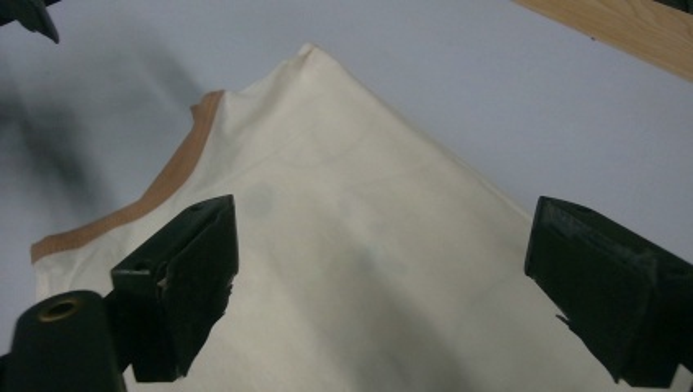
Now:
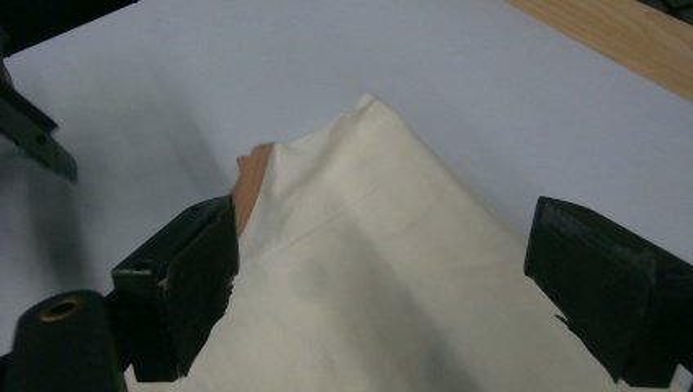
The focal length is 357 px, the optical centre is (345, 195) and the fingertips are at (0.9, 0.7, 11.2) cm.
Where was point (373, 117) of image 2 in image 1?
[315, 64]
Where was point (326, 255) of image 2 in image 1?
[273, 179]
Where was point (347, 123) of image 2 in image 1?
[290, 70]
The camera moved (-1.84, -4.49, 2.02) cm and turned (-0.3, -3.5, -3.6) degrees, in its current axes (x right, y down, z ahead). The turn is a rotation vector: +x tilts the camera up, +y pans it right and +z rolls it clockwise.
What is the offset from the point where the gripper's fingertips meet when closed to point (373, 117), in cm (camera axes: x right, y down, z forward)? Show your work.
In image 1: (315, 64)
Lens distortion: small
Corrected for the turn = (315, 64) rotated by (0.3, 3.5, 3.6) degrees = (345, 61)
Shift in y = 61 - 117 = -56 px
Pixels from centre = 61 - 195 = -134 px
Depth = (focal length · move down - pixels from centre · move ahead) / shift = (357 · (-4.49) - (-134) · 2.02) / (-56) = (-1602.93 - (-270.68)) / (-56) = -1332.25 / (-56) = 23.8 cm
Right of the camera = (x - centre x) · depth / focal length = (373 - 345) · 23.8 / 357 = 1.9 cm
Down from the camera = (y - centre y) · depth / focal length = (117 - 195) · 23.8 / 357 = -5.2 cm
Offset = (right, down, depth) - fingertips = (1.9, -5.2, 23.8) - (0.9, 0.7, 11.2) = (1.0, -5.9, 12.6) cm
Would the fingertips close on that exact spot? no
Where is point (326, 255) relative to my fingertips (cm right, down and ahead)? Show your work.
In image 1: (273, 179)
Lens distortion: small
Corrected for the turn = (273, 179) rotated by (0.3, 3.5, 3.6) degrees = (297, 174)
Shift in y = 174 - 255 = -81 px
Pixels from centre = 174 - 195 = -21 px
Depth = (focal length · move down - pixels from centre · move ahead) / shift = (357 · (-4.49) - (-21) · 2.02) / (-81) = (-1602.93 - (-42.42)) / (-81) = -1560.51 / (-81) = 19.3 cm
Right of the camera = (x - centre x) · depth / focal length = (326 - 345) · 19.3 / 357 = -1.0 cm
Down from the camera = (y - centre y) · depth / focal length = (255 - 195) · 19.3 / 357 = 3.2 cm
Offset = (right, down, depth) - fingertips = (-1.0, 3.2, 19.3) - (0.9, 0.7, 11.2) = (-1.9, 2.5, 8.1) cm
Would the fingertips close on that exact spot? no
